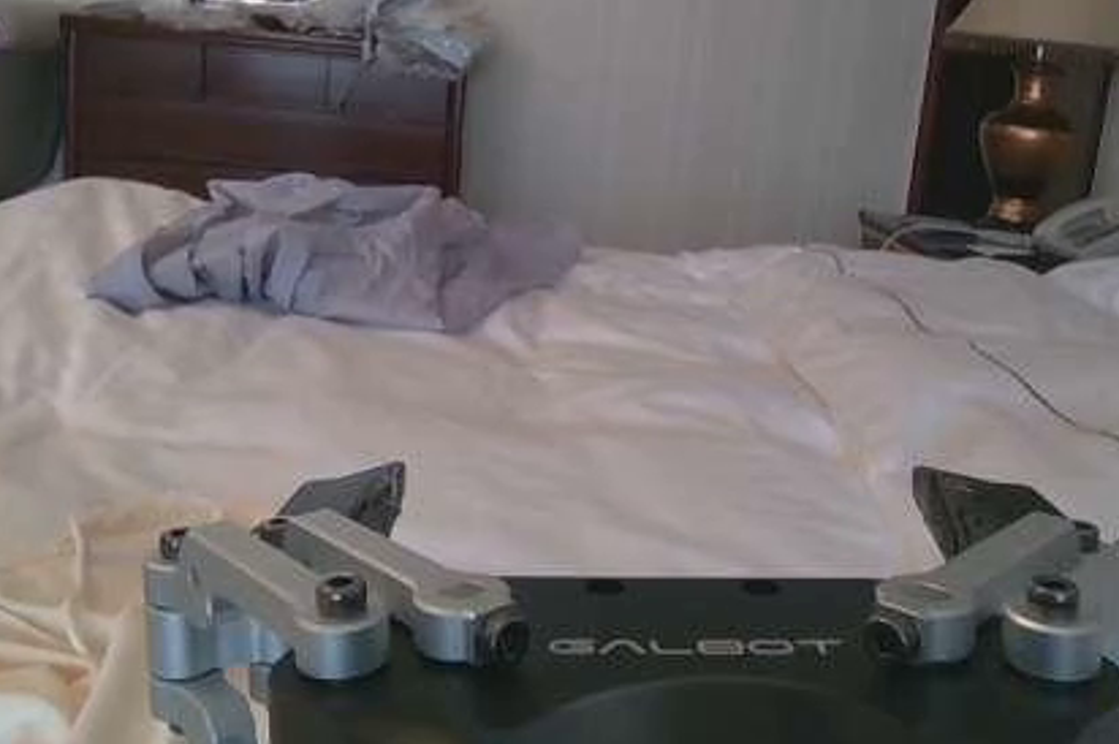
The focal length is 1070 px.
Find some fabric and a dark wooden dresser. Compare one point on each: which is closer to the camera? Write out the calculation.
Fabric: pixel (297, 245), depth ≈ 115.8 cm
Dark wooden dresser: pixel (180, 109), depth ≈ 309.1 cm
Comparison: 115.8 < 309.1
Answer: fabric
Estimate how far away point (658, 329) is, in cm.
125.1
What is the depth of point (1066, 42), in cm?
223.8
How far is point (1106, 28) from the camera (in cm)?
224.6
